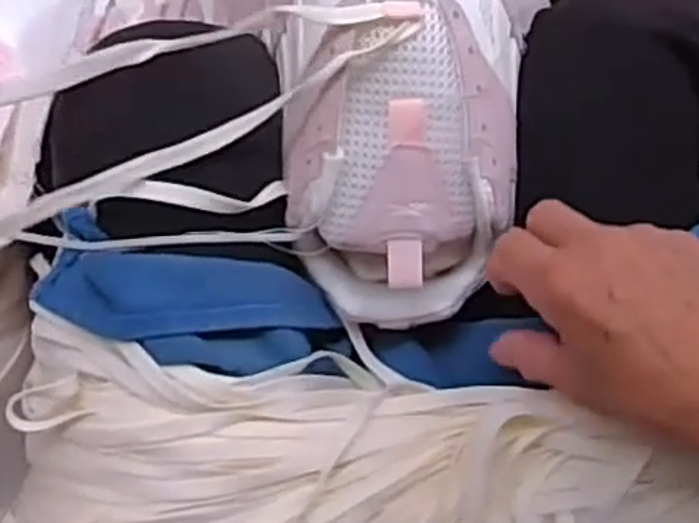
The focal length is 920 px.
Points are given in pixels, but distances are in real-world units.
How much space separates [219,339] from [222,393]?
0.075ft

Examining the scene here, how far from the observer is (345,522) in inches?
15.86

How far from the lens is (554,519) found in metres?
0.39

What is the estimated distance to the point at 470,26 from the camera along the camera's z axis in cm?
40.1

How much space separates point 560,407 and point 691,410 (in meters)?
0.08

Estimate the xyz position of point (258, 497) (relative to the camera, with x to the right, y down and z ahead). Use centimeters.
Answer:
(-3.8, 10.0, 39.8)

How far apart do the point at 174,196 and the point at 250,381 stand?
0.09m

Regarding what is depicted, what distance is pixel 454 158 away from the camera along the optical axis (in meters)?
0.40

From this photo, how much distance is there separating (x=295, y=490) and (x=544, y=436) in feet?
0.36

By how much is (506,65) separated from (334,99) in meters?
0.09

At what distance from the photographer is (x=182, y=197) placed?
0.40 metres

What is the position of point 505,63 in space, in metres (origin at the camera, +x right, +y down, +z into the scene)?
(0.073, -0.093, 0.422)

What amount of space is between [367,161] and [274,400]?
0.11 m

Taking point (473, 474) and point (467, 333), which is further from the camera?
point (467, 333)

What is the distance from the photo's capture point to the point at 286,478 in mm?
399

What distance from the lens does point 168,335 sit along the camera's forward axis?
398 mm

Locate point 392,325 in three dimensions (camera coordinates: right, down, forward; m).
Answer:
(0.022, 0.031, 0.456)

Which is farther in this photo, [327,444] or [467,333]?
[467,333]

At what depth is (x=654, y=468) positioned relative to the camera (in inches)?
15.50

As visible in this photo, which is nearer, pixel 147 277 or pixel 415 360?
pixel 147 277

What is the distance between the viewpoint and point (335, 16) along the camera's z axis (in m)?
0.38
